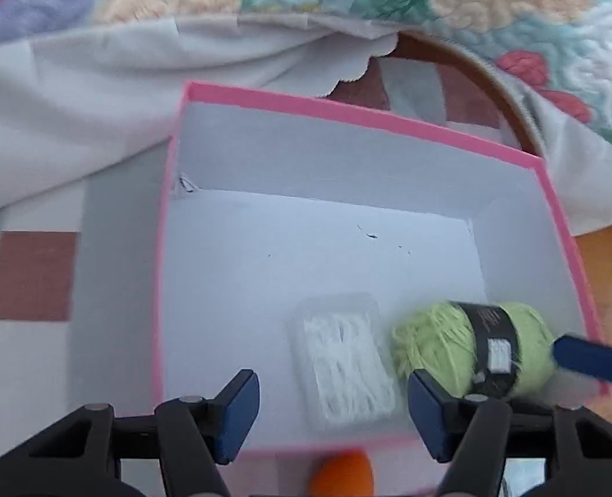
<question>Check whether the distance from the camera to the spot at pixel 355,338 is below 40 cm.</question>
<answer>Yep.</answer>
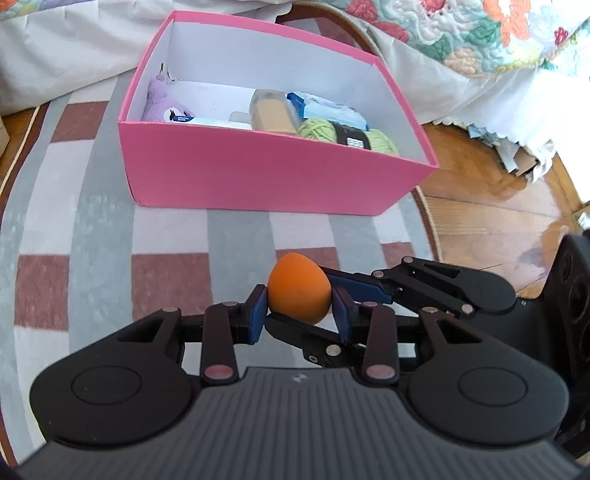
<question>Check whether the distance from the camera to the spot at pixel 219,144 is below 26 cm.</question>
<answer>Yep.</answer>
